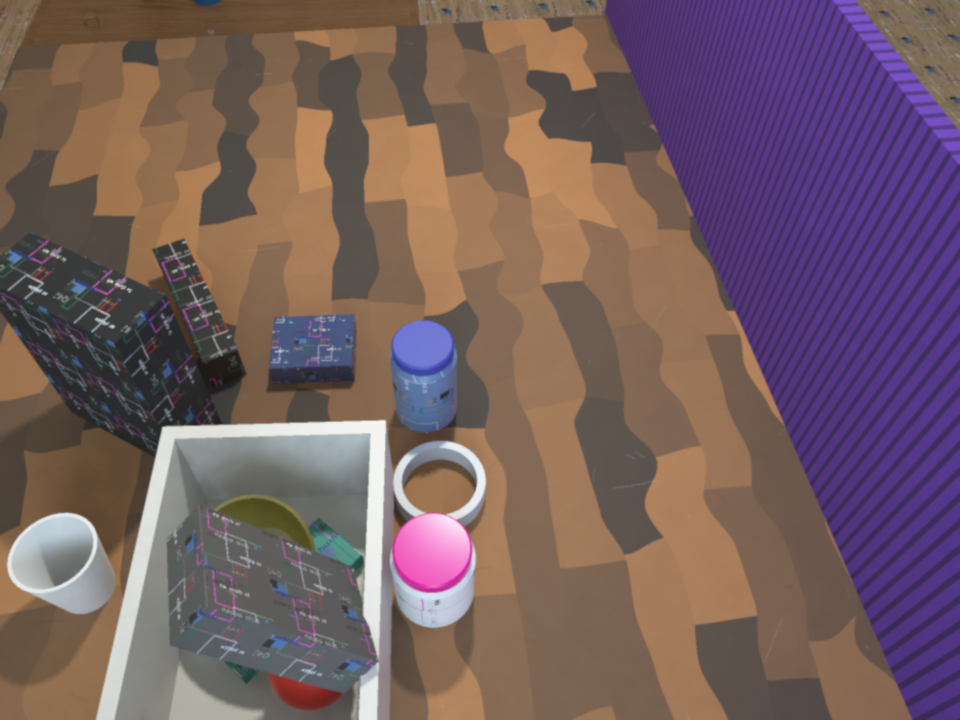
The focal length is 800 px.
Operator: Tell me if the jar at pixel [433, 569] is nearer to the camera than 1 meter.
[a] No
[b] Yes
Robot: b
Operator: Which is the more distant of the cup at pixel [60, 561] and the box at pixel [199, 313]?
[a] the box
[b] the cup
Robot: a
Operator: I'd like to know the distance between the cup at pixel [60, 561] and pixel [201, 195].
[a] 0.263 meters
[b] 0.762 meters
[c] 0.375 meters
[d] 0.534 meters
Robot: d
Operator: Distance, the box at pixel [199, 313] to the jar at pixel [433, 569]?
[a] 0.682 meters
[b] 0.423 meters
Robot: b
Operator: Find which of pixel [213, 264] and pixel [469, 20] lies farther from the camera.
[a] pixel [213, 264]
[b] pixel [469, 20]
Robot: b
